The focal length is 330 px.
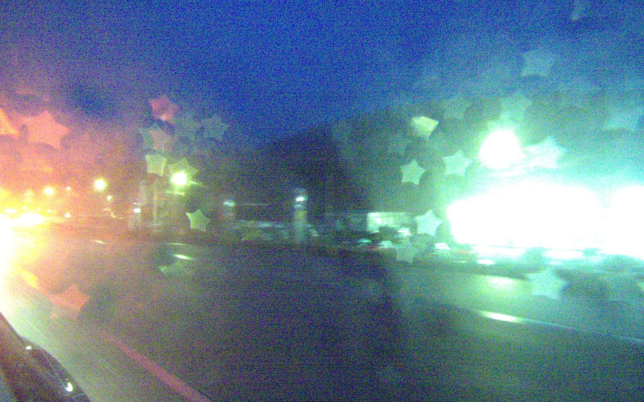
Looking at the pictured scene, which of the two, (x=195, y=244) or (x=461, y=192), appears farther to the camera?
(x=461, y=192)

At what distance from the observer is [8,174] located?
27728mm

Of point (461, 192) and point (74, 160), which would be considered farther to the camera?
point (461, 192)

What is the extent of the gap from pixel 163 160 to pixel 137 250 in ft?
218

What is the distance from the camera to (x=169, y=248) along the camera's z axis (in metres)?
11.3

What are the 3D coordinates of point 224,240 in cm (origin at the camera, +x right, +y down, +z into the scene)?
(-379, 161, 1371)

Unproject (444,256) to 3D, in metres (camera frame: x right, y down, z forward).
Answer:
(3.68, 1.59, 9.67)

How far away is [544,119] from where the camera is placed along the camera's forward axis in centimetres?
2325

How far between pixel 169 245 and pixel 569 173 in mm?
25670

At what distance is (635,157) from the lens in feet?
71.8

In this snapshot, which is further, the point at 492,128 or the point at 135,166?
the point at 135,166

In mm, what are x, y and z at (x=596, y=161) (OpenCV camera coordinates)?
(20495, -2718, 24544)

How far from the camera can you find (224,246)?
12222mm

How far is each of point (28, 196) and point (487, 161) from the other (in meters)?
38.9

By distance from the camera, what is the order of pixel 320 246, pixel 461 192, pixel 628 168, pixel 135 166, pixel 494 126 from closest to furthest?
pixel 320 246 → pixel 628 168 → pixel 494 126 → pixel 461 192 → pixel 135 166

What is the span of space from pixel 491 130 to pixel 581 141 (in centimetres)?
557

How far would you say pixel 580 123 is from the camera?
24.0 metres

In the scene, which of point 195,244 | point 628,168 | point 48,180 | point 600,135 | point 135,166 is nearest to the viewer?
point 195,244

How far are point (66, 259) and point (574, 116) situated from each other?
29.0 m

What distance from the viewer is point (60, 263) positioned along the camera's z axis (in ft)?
27.8

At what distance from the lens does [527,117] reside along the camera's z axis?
79.3 ft

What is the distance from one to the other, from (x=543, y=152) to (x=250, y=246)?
69.5 feet

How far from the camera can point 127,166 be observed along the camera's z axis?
78.3 meters
